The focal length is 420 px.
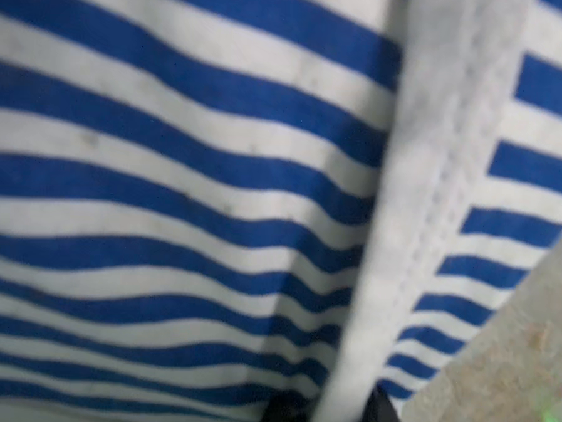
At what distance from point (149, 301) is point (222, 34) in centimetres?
4.3

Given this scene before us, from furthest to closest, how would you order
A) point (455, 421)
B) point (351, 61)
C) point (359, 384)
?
point (455, 421) → point (359, 384) → point (351, 61)

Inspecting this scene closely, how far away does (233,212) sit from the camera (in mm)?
63

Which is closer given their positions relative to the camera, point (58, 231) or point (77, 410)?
point (58, 231)

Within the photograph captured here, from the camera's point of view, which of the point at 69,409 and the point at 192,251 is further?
the point at 69,409

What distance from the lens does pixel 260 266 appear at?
0.230ft

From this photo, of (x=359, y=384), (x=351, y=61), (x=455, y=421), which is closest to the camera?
(x=351, y=61)

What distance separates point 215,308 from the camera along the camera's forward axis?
0.075m

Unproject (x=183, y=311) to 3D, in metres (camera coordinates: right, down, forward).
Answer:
(-0.016, 0.015, 0.074)

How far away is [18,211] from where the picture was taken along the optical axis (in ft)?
0.196

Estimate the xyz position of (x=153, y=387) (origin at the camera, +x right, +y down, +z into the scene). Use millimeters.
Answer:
(-23, 31, 86)

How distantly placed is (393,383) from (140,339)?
53 mm

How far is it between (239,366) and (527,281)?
0.061 m

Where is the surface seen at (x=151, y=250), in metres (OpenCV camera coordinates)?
(-0.019, 0.005, 0.067)

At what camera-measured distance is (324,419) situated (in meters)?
0.083

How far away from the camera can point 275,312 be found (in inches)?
3.03

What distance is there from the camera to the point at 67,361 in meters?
0.080

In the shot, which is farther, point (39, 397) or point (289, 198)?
point (39, 397)

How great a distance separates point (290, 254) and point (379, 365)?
0.026 meters

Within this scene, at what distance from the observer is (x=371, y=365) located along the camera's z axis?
0.251 ft

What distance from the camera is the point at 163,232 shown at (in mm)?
65

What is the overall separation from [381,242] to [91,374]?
5.7cm

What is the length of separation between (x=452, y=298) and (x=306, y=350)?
0.096 ft
